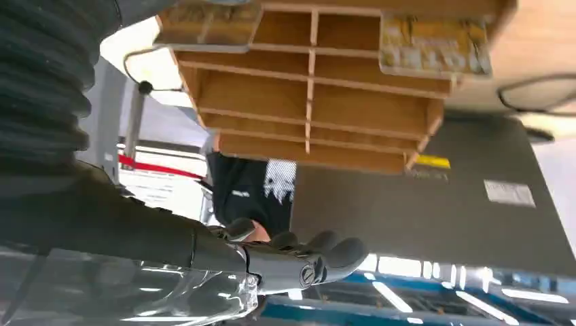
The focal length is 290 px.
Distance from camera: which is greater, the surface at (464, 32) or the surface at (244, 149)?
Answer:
The surface at (244, 149) lies farther out.
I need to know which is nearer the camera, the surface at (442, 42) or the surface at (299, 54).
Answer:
Closer: the surface at (442, 42)
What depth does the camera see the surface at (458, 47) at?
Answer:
Depth: 15.2 centimetres.
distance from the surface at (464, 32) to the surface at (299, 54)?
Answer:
About 10.8 centimetres.
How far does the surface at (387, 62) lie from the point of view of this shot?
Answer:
The depth is 14.7 centimetres.
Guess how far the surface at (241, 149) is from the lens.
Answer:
30.4 centimetres.
